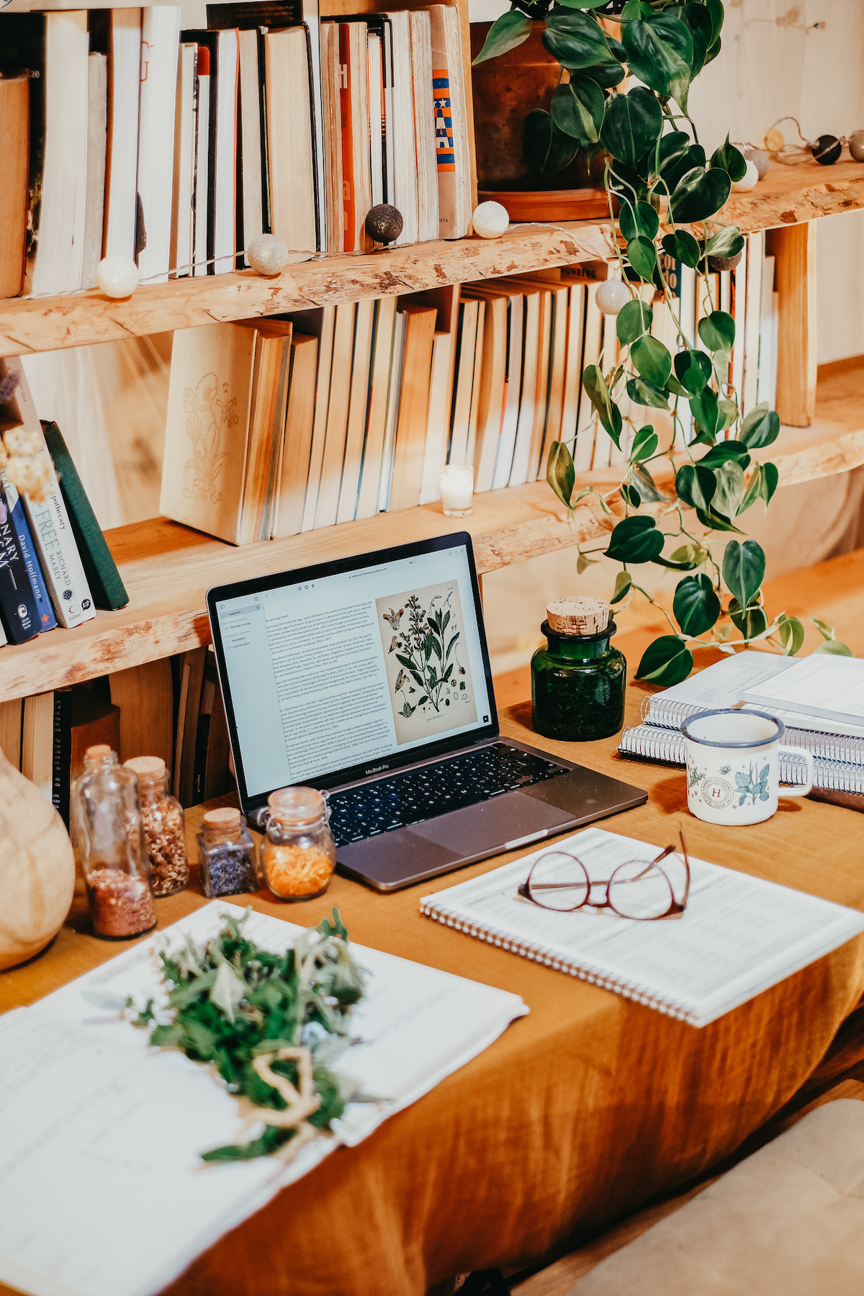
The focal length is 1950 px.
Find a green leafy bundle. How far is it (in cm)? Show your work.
Pixel: (263, 1017)
Opposite edges: (227, 919), (312, 1127)
Size in pixels = sqrt((312 - 227)^2 + (1127 - 919)^2) = 225 px
Real size: about 16.3 cm
Distance = focal length * real size / size in pixels = 1950 * 16.3 / 225 = 141.3 cm
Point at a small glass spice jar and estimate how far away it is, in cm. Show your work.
Pixel: (113, 845)
Opposite edges: (97, 747), (126, 939)
Size in pixels = sqrt((126 - 97)^2 + (939 - 747)^2) = 194 px
Real size: about 15.7 cm
Distance = focal length * real size / size in pixels = 1950 * 15.7 / 194 = 157.8 cm
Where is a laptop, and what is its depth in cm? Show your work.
Pixel: (390, 714)
Opposite edges: (235, 582), (541, 839)
Size in pixels = sqrt((541 - 235)^2 + (839 - 582)^2) = 400 px
Real size: about 36.8 cm
Distance = focal length * real size / size in pixels = 1950 * 36.8 / 400 = 179.4 cm
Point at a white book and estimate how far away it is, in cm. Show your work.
Pixel: (184, 161)
Opposite edges: (179, 275), (186, 42)
Size in pixels = sqrt((186 - 179)^2 + (275 - 42)^2) = 233 px
Real size: about 19.8 cm
Distance = focal length * real size / size in pixels = 1950 * 19.8 / 233 = 165.7 cm
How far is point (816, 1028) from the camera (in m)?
1.649
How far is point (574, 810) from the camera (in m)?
1.735
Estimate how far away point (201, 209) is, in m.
1.676
